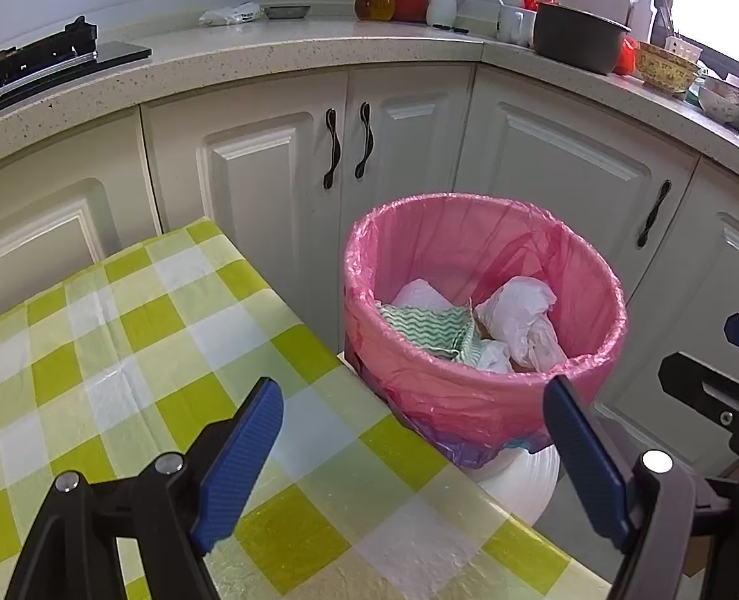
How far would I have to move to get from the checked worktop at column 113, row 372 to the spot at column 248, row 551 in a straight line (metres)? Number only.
0.189
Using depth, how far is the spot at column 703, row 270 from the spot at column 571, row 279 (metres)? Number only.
0.365
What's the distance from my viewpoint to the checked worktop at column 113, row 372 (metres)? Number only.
0.287
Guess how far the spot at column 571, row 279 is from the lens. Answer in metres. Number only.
0.356
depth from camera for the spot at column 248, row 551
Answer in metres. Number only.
0.203
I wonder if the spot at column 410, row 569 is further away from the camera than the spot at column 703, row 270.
No
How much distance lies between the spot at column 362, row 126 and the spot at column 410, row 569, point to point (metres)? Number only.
0.575
